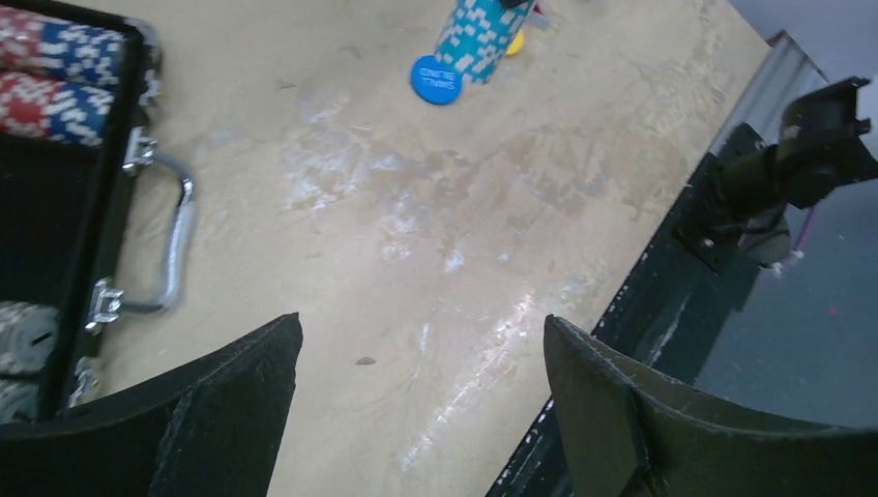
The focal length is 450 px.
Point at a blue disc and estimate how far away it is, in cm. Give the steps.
Pixel: (437, 82)
Edge pixels: (413, 67), (457, 96)
Size in pixels = sqrt((457 - 413)^2 + (96 - 67)^2) = 53 px
Real size: about 4.8 cm
Depth = focal length * real size / size in pixels = 450 * 4.8 / 53 = 40.8 cm
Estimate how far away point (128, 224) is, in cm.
30.6
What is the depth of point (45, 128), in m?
0.274
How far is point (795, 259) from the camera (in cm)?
51.1
